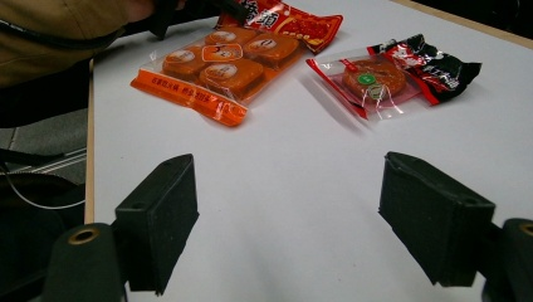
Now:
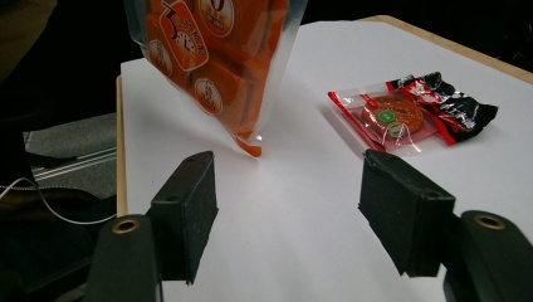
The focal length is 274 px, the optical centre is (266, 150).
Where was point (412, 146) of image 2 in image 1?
[394, 108]
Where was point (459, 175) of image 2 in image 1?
[442, 134]
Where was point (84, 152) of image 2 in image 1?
[72, 149]
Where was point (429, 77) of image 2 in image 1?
[411, 39]
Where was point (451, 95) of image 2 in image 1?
[434, 56]
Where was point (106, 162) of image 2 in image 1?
hidden
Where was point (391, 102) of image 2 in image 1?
[371, 65]
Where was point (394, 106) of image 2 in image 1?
[374, 68]
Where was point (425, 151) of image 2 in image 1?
[408, 113]
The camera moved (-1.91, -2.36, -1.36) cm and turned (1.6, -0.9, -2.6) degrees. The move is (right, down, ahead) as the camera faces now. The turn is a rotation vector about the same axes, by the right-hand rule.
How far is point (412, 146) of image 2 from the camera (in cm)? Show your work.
Same point in image 1: (394, 108)
Lens distortion: small
Corrected for the turn = (394, 108) rotated by (-1.6, 0.9, 2.6) degrees = (400, 121)
Shift in y = 121 − 146 = -25 px
Pixels from centre = 121 − 150 = -29 px
Depth = (focal length × move down − pixels from centre × move ahead) / shift = (274 × (-2.36) − (-29) × (-1.36)) / (-25) = (-646.64 − 39.44) / (-25) = -686.08 / (-25) = 27.4 cm
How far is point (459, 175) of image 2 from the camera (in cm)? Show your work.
Same point in image 1: (442, 134)
Lens distortion: small
Corrected for the turn = (442, 134) rotated by (-1.6, 0.9, 2.6) degrees = (448, 150)
Shift in y = 150 − 175 = -25 px
Pixels from centre = 150 − 150 = 0 px
Depth = (focal length × move down − pixels from centre × move ahead) / shift = (274 × (-2.36) − 0 × (-1.36)) / (-25) = (-646.64 − 0) / (-25) = -646.64 / (-25) = 25.9 cm
